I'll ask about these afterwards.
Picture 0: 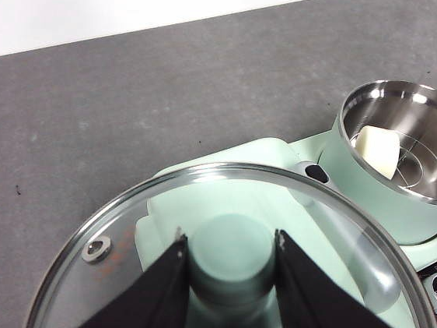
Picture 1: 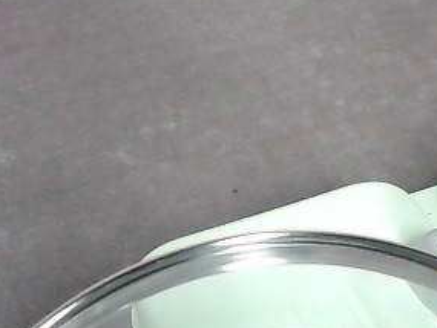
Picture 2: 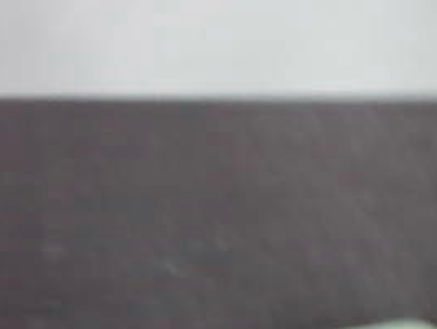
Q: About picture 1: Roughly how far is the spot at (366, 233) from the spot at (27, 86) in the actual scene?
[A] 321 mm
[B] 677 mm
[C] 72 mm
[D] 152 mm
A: [A] 321 mm
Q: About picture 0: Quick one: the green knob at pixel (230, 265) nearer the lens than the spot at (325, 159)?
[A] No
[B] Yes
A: [B] Yes
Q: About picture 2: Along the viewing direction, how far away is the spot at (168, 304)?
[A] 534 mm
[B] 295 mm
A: [A] 534 mm
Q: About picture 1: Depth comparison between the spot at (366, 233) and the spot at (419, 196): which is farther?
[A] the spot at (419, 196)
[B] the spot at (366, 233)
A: [A] the spot at (419, 196)
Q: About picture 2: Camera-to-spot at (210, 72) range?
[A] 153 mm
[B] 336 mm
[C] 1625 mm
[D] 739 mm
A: [D] 739 mm
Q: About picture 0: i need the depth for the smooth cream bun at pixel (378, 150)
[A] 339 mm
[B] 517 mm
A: [A] 339 mm
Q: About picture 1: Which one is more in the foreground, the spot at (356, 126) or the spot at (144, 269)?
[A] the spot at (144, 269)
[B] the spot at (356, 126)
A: [A] the spot at (144, 269)
